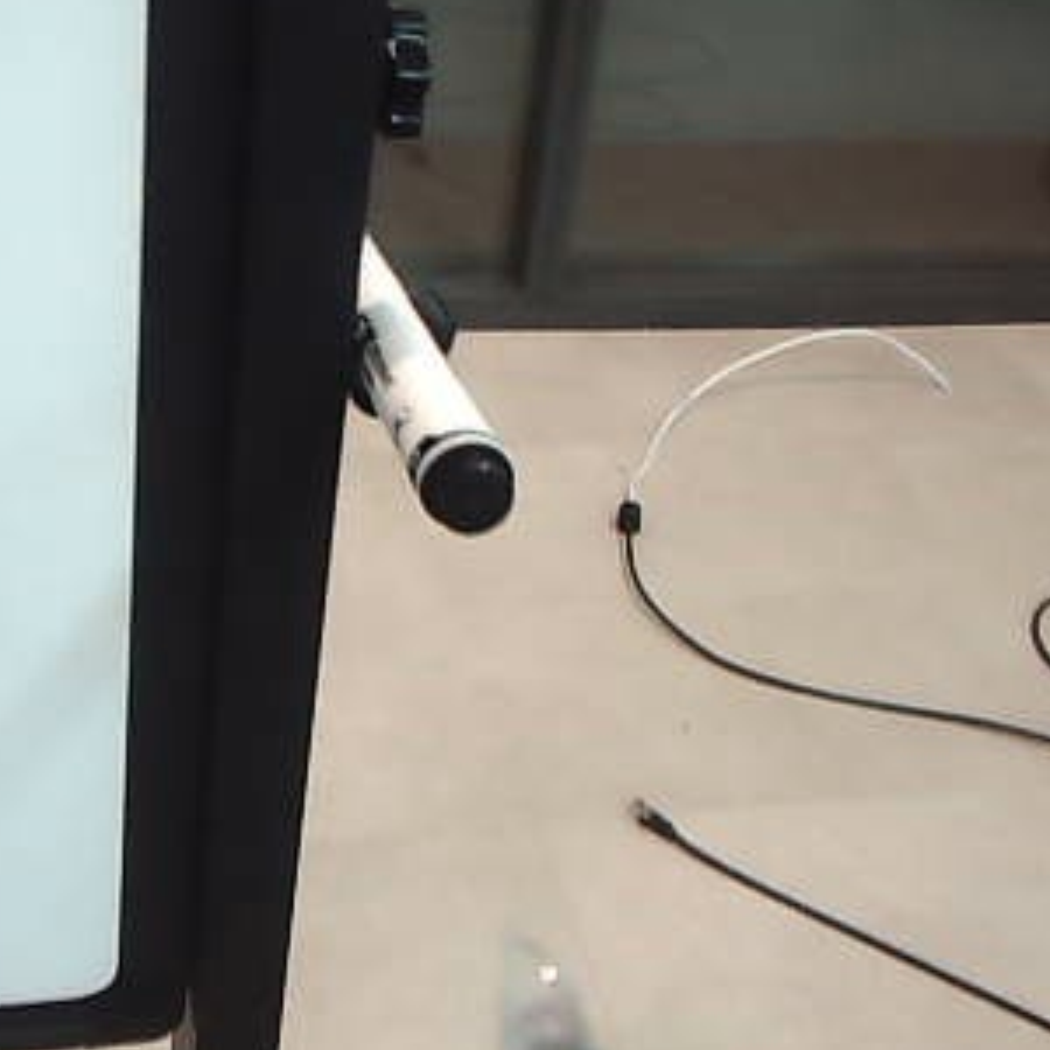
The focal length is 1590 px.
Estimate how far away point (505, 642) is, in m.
1.581
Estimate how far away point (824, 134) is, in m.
2.149
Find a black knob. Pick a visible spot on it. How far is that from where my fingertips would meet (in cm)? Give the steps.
Where the fingertips would meet: pixel (207, 1041), depth ≈ 9.6 cm
Black knob: pixel (411, 26), depth ≈ 26.6 cm
Ahead = object depth − fingertip depth = 26.6 − 9.6 = 17.0 cm
Right of the fingertips ≈ 1.8 cm
Down from the fingertips ≈ -10.3 cm
Total distance = √(ahead² + right² + down²) = √(17.0² + 1.8² + (-10.3)²) = 20.0 cm
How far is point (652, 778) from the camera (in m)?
1.432
